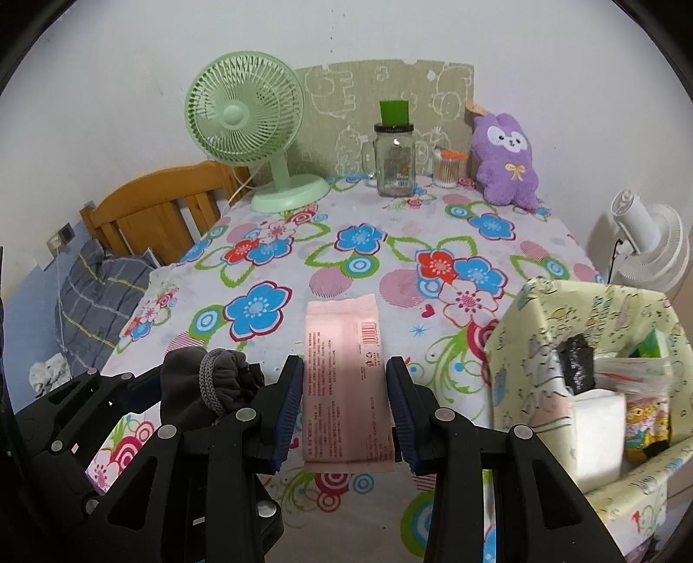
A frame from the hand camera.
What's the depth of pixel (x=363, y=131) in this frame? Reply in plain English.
I'd say 51.4 cm.
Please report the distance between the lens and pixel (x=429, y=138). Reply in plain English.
I'd estimate 49.7 cm.
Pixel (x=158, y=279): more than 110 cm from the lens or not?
no
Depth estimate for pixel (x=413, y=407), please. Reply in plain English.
The camera is 8.0 cm from pixel (x=413, y=407).
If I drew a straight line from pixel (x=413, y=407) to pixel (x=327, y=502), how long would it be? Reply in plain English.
Roughly 13.4 cm in a straight line.
